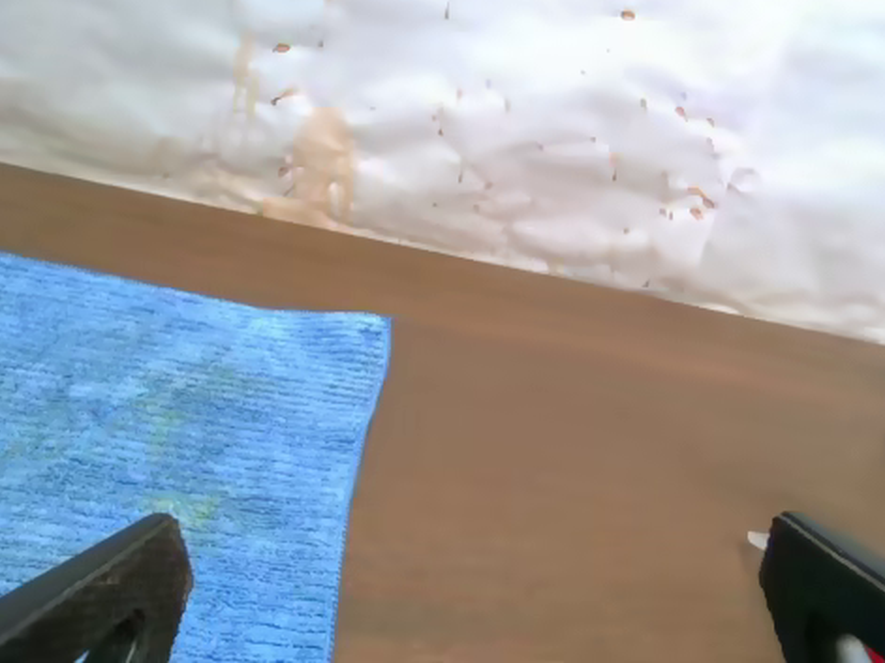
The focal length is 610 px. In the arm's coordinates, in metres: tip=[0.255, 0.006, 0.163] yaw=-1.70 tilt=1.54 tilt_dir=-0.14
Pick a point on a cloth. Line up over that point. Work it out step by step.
Cloth: at (96, 438)
Spot straight below the gripper: below the picture
Offset right in the picture ≈ -0.166 m
Offset up in the picture ≈ 0.169 m
Picture right, in the arm's axes = (cos(yaw), sin(yaw)) = (cos(-1.70), sin(-1.70)) = (-0.129, -0.992)
Picture up, in the arm's axes = (-sin(yaw), cos(yaw)) = (0.992, -0.129)
Move = offset right × picture right + offset up × picture up = -0.166 × (-0.129, -0.992) + 0.169 × (0.992, -0.129) = (0.189, 0.143) m
New position = tip + move = (0.255, 0.006) + (0.189, 0.143) = (0.444, 0.149) m
Distance to move = √(0.189² + 0.143²) = 0.237 m
Already lined up (within 0.02 m)? 0.237 ≥ 0.02, so no
